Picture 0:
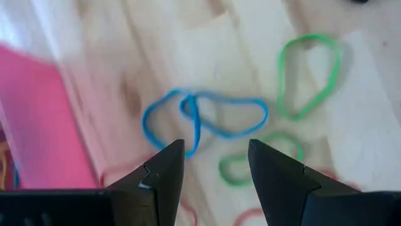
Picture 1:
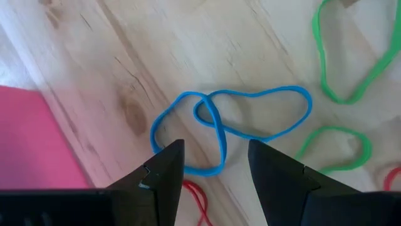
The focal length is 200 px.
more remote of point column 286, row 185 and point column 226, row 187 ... point column 226, row 187
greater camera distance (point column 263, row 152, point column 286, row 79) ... point column 286, row 79
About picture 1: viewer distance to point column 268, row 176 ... 3.2 inches
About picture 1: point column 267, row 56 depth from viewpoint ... 5.1 inches
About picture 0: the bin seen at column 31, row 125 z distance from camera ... 6.3 inches
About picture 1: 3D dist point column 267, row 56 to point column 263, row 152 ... 2.7 inches
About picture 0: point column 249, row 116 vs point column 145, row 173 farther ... point column 249, row 116
